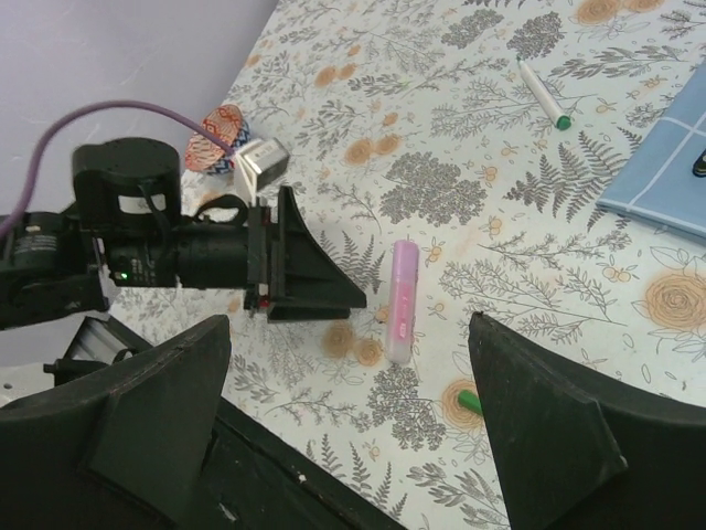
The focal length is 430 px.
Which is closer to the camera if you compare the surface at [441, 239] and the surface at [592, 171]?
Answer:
the surface at [592, 171]
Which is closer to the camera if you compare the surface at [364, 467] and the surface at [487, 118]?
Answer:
the surface at [364, 467]
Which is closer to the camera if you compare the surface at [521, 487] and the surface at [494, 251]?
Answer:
the surface at [521, 487]
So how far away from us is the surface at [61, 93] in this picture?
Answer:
63.8 cm
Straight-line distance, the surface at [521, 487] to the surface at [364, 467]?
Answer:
30.2 cm
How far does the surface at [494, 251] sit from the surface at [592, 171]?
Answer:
10.6 cm
